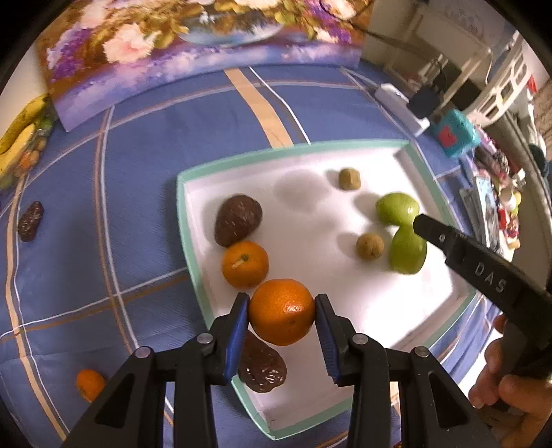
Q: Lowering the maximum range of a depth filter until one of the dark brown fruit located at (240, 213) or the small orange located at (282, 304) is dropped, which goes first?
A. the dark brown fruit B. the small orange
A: A
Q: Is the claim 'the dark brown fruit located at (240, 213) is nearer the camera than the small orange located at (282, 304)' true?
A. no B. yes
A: A
